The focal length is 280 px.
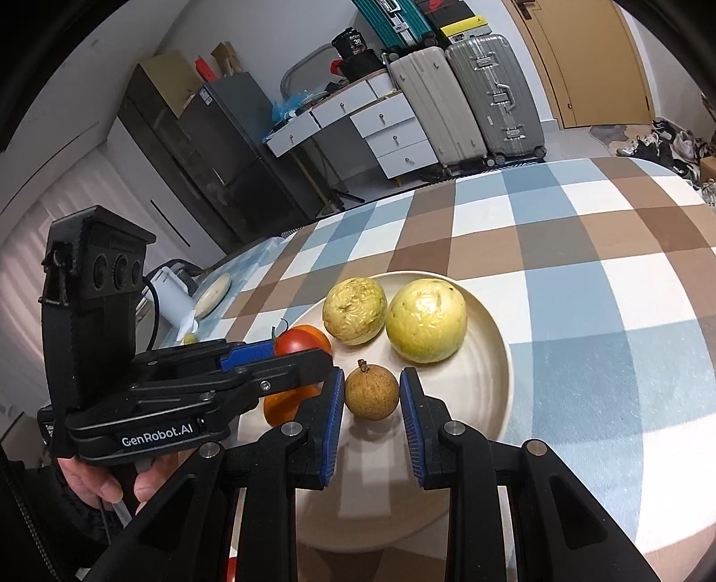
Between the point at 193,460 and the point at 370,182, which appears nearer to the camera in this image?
the point at 193,460

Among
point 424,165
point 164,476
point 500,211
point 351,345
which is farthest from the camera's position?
point 424,165

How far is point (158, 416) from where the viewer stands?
0.074 meters

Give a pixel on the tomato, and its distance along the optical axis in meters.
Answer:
(293, 343), 0.191 meters

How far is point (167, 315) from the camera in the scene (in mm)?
892

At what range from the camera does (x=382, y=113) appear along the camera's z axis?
124.9 centimetres

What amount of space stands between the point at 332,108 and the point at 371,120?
0.812 ft

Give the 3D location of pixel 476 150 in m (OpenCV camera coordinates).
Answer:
(0.591, -0.891, 1.261)

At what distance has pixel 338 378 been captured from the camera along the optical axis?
113 millimetres

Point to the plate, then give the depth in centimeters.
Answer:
(488, 358), 14.6 centimeters

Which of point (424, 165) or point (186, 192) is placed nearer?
point (424, 165)

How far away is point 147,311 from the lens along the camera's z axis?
977mm

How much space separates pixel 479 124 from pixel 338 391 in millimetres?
1574

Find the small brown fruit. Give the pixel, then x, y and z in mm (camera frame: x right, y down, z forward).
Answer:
(372,391), at (1, 36, 120)

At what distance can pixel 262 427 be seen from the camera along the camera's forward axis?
0.191 meters

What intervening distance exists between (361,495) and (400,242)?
0.250m

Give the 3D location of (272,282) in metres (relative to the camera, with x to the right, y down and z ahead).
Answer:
(-0.154, -0.043, 0.411)

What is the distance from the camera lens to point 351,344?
0.205 metres

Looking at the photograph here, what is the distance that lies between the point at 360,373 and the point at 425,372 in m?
0.059

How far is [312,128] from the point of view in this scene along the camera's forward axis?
1.388 m

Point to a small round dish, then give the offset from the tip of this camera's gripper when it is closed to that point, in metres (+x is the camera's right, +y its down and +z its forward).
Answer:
(215, 291), offset (-0.535, -0.100, 0.708)
